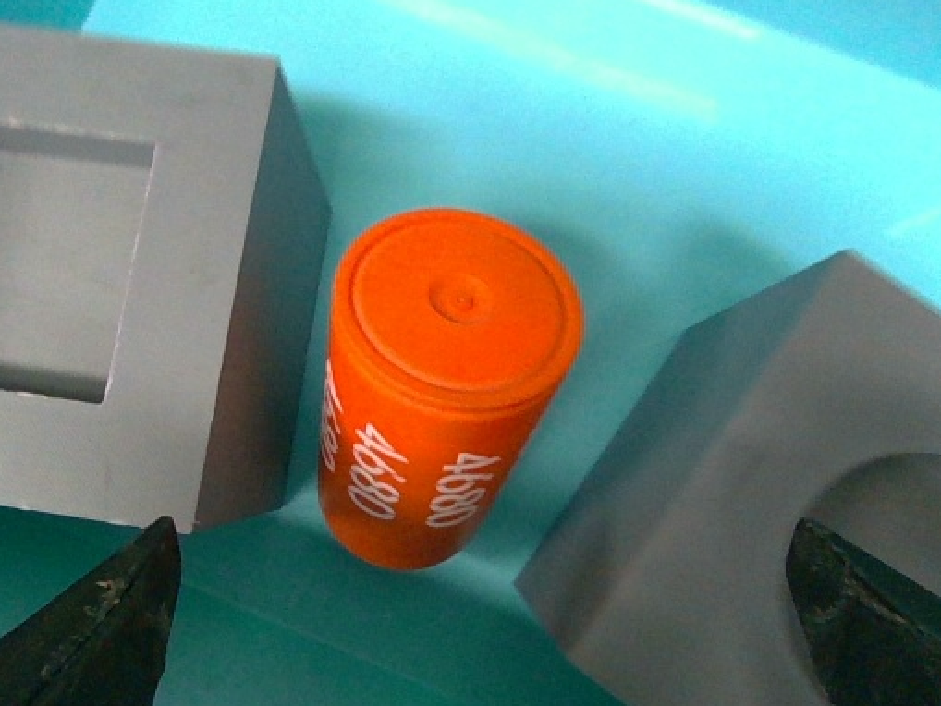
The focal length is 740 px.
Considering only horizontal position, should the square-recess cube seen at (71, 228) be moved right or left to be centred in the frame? right
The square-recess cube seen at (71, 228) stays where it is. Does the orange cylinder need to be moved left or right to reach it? left
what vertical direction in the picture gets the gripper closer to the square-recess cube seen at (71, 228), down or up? up
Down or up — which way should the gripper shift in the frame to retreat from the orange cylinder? down
